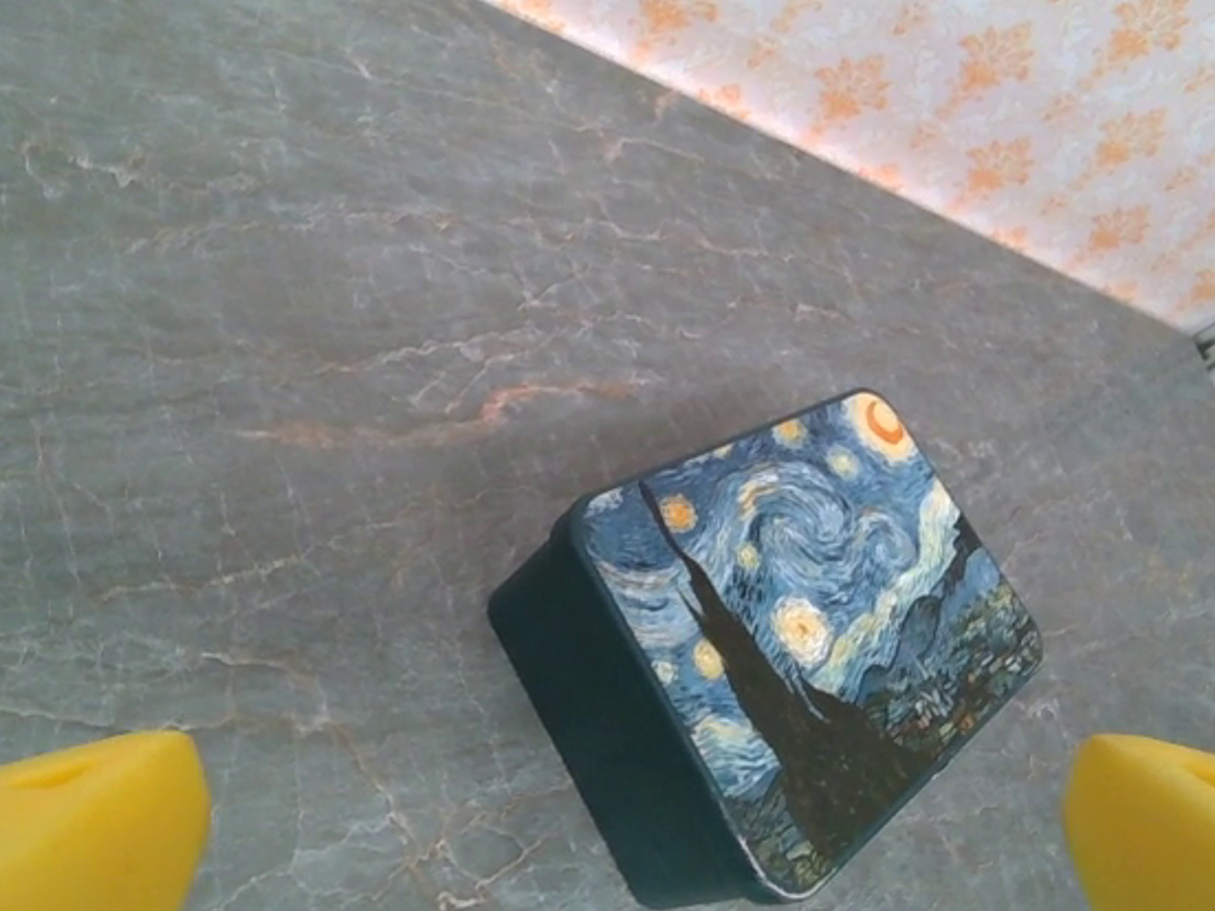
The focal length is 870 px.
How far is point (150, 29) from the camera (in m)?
0.363
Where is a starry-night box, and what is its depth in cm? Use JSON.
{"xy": [758, 634], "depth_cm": 26.8}
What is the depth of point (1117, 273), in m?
0.750
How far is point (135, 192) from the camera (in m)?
0.322
